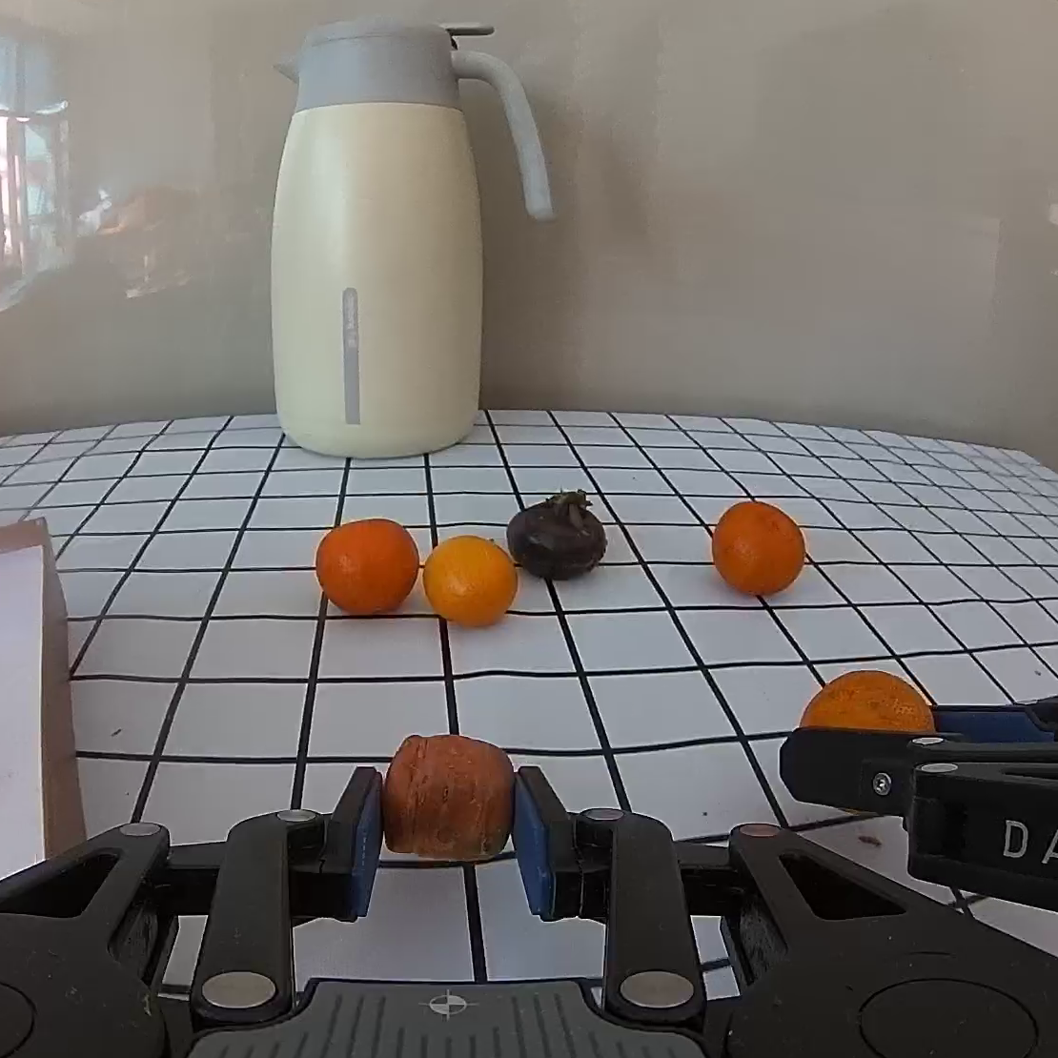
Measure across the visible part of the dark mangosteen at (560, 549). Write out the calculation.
True size ≈ 3.7 cm
Opposite edges: (539, 502), (574, 578)
Apparent size = √((574 − 539)² + (578 − 502)²) = 84 px
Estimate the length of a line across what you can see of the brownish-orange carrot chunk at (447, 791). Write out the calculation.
True size ≈ 2.7 cm
Opposite edges: (444, 861), (450, 735)
Apparent size = √((450 − 444)² + (861 − 735)²) = 126 px
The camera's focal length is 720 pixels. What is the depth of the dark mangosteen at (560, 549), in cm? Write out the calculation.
Depth = focal length × true size / apparent size = 720 × 3.7 / 84 = 31.7 cm
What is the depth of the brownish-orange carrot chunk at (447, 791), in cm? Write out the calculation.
Depth = focal length × true size / apparent size = 720 × 2.7 / 126 = 15.4 cm
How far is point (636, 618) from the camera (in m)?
0.29
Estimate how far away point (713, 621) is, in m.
0.28
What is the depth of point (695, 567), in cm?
32.3
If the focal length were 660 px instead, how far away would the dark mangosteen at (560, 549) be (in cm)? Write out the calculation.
Depth = focal length × true size / apparent size = 660 × 3.7 / 84 = 29.1 cm
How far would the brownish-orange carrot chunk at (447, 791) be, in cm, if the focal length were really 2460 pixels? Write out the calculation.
Depth = focal length × true size / apparent size = 2460 × 2.7 / 126 = 52.7 cm
